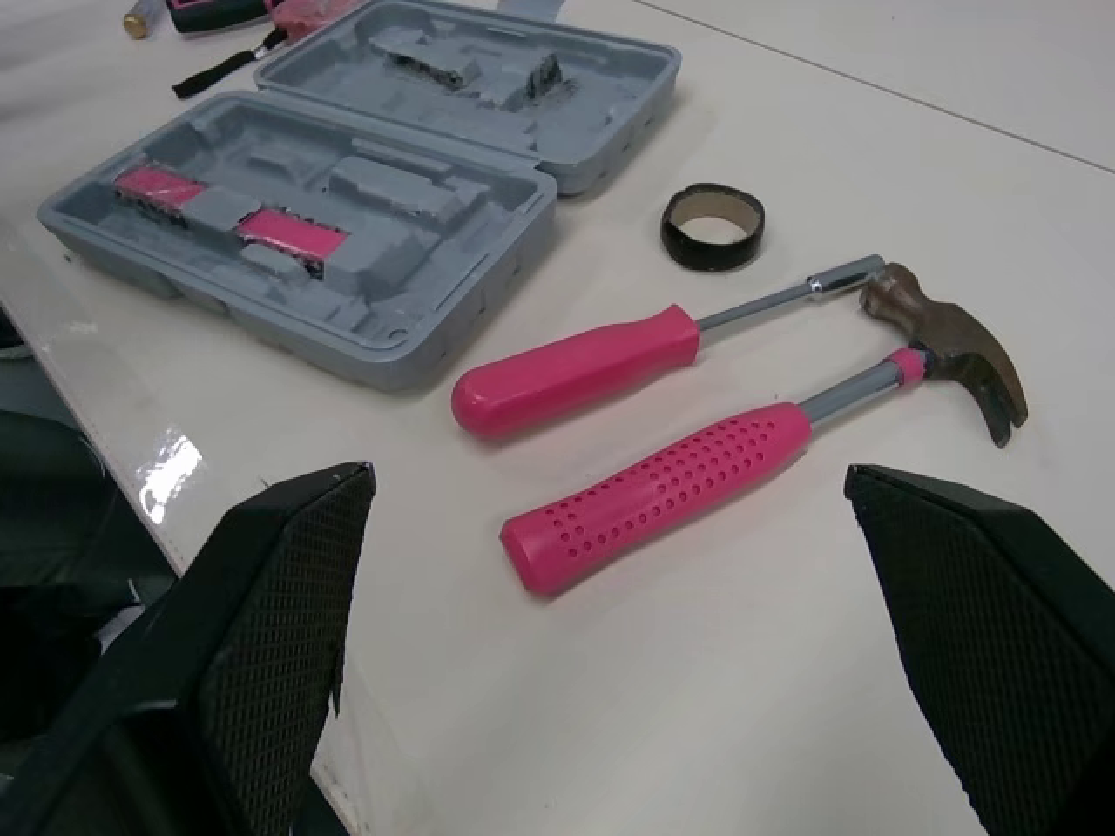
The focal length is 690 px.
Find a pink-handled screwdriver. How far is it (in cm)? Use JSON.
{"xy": [509, 396], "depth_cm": 21.5}
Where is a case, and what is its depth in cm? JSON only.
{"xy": [358, 208], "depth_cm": 29.5}
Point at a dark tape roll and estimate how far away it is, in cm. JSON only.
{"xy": [729, 204], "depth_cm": 28.7}
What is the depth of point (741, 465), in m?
0.200
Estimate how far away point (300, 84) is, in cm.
36.1
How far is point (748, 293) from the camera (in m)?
0.261
